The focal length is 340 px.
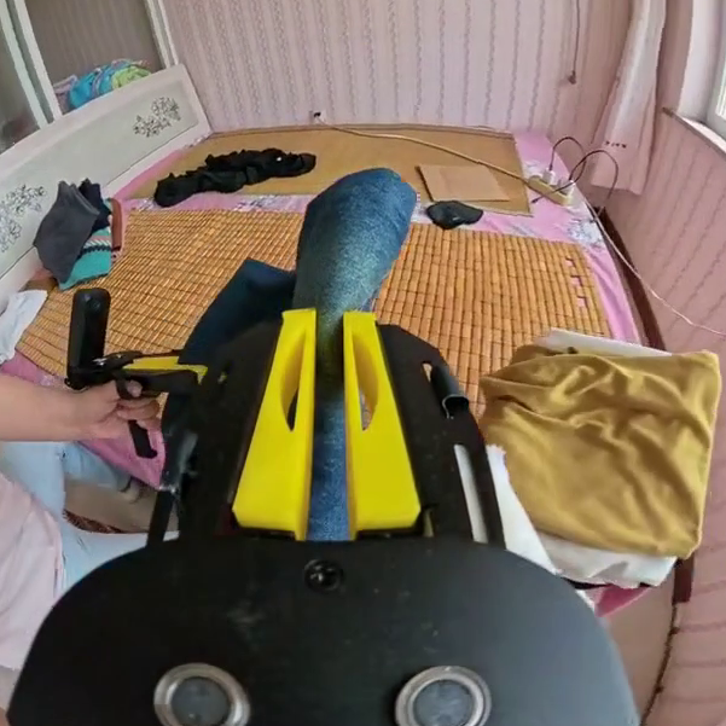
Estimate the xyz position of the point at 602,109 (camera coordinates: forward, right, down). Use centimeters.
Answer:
(123.5, 134.1, -126.9)

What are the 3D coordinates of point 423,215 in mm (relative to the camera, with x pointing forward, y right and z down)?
(1015, 201, -464)

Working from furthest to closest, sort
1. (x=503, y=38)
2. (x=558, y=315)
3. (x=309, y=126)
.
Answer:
(x=309, y=126), (x=503, y=38), (x=558, y=315)

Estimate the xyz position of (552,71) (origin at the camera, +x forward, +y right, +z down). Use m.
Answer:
(1.172, 1.029, -1.411)

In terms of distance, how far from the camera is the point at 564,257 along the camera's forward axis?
0.864 metres

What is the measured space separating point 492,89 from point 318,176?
3.592 ft

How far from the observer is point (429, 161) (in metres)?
1.258

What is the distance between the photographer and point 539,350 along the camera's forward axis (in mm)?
413

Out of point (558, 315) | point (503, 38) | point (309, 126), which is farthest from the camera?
point (309, 126)

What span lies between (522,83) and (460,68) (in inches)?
13.28

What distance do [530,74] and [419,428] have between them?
6.673 feet

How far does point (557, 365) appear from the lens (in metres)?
0.376

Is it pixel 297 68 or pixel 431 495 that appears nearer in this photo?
pixel 431 495

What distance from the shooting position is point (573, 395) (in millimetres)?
358

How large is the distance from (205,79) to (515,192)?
1955 mm

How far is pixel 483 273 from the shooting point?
83.9 cm

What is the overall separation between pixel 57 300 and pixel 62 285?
61 millimetres

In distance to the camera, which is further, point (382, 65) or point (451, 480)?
point (382, 65)

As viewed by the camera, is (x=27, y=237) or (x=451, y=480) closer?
(x=451, y=480)

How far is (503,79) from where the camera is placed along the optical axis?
127.7 cm

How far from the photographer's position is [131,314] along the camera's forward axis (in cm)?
82.9

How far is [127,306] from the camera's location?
849 millimetres

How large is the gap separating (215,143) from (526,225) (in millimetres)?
1795
